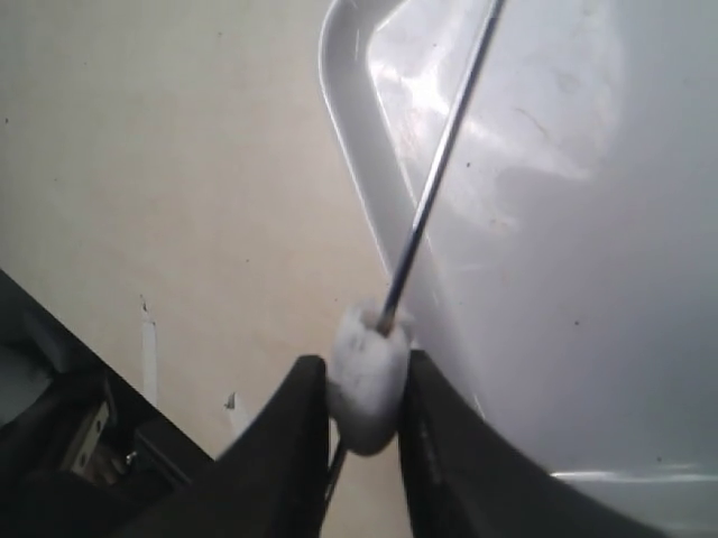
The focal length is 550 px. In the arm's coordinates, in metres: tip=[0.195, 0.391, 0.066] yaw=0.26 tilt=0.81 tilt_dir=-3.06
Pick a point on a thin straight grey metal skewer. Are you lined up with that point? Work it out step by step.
Thin straight grey metal skewer: pixel (452, 128)
Spot straight below the gripper: (536, 319)
Error right in the picture ≈ -0.036 m
Error up in the picture ≈ 0.057 m
Picture right, in the arm's axes = (cos(yaw), sin(yaw)) = (cos(0.26), sin(0.26)) = (0.966, 0.257)
Picture up, in the arm's axes = (-sin(yaw), cos(yaw)) = (-0.257, 0.966)
Move = error right × picture right + error up × picture up = -0.036 × (0.966, 0.257) + 0.057 × (-0.257, 0.966) = (-0.049, 0.046) m
New position = tip + move = (0.195, 0.391) + (-0.049, 0.046) = (0.146, 0.437) m
Distance to move = √((-0.049)² + 0.046²) = 0.067 m
Lined up (within 0.02 m)? 0.067 ≥ 0.02, so no
